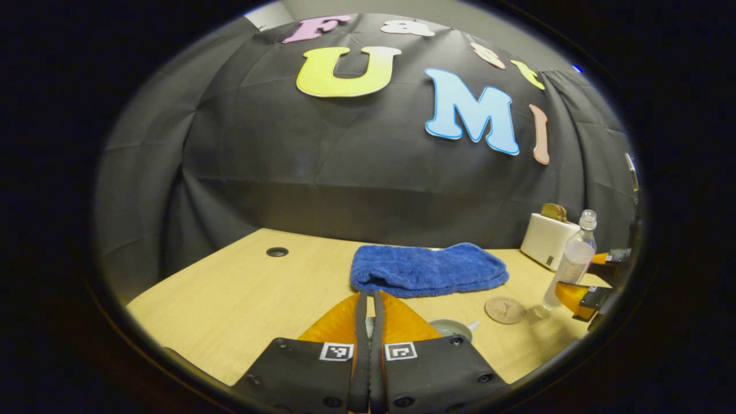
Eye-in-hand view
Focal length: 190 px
Could you estimate how far the surface at 313,200 is from the camera?
A. 100 centimeters
B. 53 centimeters
C. 28 centimeters
B.
Estimate depth: the surface at 405,191.
A. 53 centimeters
B. 13 centimeters
C. 33 centimeters
D. 20 centimeters
A.
For this image, determine the depth of the surface at 463,106.
A. 25 centimeters
B. 83 centimeters
C. 14 centimeters
D. 45 centimeters
D.
Is the surface at 280,196 farther from the camera than the surface at 459,269, or is it the other way around?
A. the surface at 459,269
B. the surface at 280,196
B.
How far does the camera sit from the surface at 500,117?
A. 43 centimeters
B. 22 centimeters
A.
Tell me the distance from the camera to the surface at 360,244.
A. 117 centimeters
B. 248 centimeters
C. 26 centimeters
D. 55 centimeters
D.
How far apart, point to point, are the surface at 280,196 and the surface at 459,269?
A. 54 centimeters
B. 32 centimeters
A.
